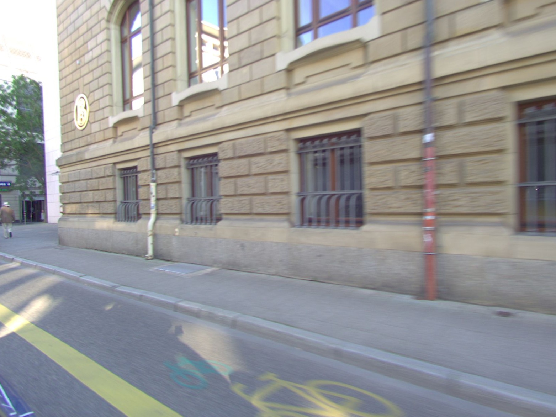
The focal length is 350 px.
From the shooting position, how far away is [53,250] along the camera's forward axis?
40.0 ft

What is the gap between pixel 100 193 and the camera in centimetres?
1164

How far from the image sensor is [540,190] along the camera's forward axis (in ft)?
14.3

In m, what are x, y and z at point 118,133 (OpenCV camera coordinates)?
(-5.02, -2.28, 11.15)

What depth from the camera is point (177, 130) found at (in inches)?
340

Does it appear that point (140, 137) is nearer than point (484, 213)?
No

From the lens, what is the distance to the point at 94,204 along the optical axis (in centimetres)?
1199

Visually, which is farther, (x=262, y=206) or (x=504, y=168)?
(x=262, y=206)

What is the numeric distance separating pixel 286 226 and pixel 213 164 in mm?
2923

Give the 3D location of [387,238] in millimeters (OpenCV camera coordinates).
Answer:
(1646, 435, 5313)

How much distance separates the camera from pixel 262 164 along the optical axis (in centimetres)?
703

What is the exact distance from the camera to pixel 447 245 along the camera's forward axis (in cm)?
478

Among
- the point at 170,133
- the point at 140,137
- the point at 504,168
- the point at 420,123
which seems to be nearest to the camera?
the point at 504,168

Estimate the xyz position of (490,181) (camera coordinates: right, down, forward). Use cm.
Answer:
(272, -33, 456)

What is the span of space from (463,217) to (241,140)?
440 cm

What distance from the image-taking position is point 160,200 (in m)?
9.42

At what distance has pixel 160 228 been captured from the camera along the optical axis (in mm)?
9343

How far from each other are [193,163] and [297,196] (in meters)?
3.50

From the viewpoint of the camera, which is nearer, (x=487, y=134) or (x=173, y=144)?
(x=487, y=134)

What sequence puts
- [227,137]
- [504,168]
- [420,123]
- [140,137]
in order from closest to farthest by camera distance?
1. [504,168]
2. [420,123]
3. [227,137]
4. [140,137]

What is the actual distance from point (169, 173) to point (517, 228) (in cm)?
744

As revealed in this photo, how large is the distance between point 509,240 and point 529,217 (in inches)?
20.7

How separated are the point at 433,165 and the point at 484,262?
1369mm
